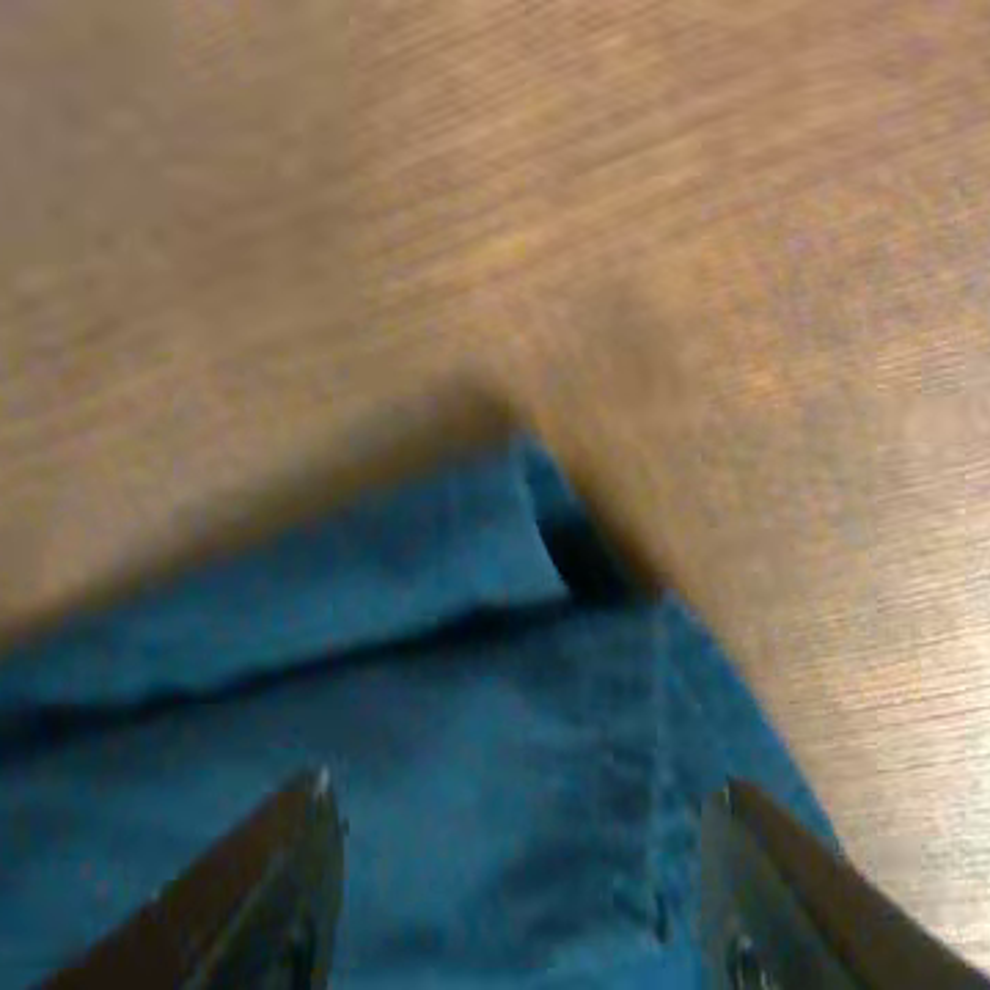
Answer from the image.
[request] Q: how far are the fingertips from the navy trousers @ (444, 743)? Round it.
[reply] Approx. 4 inches
